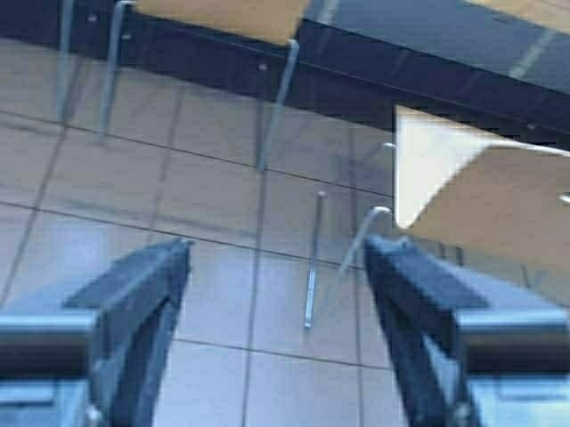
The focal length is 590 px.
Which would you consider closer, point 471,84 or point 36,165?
point 36,165

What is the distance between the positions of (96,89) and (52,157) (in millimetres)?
275

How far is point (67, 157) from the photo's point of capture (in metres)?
1.549

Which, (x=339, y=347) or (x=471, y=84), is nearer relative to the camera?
(x=339, y=347)

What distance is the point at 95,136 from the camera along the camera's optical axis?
161.0 centimetres

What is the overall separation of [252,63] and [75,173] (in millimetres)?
725

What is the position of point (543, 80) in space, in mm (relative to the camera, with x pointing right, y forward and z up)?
(897, 2038, 527)

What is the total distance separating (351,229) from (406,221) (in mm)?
523

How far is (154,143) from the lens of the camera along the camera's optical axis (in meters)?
1.656

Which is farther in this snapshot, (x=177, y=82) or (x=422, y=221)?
(x=177, y=82)

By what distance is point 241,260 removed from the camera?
5.093 feet

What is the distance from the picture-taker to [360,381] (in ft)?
4.902

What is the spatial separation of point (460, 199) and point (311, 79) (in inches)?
42.66

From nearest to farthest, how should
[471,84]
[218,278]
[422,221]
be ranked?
[422,221]
[218,278]
[471,84]

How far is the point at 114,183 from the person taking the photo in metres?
1.549

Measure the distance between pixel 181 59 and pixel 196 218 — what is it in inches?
23.38

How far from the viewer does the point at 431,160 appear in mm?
1320

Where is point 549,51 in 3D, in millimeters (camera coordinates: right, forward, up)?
(867, 1928, 596)

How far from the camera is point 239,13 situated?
1305mm

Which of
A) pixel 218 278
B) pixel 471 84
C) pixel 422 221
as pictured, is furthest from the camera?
pixel 471 84

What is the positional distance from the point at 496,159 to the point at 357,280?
0.789 m

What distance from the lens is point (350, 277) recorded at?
1637mm

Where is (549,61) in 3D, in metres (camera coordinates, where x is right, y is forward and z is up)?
(0.887, 1.967, 0.572)
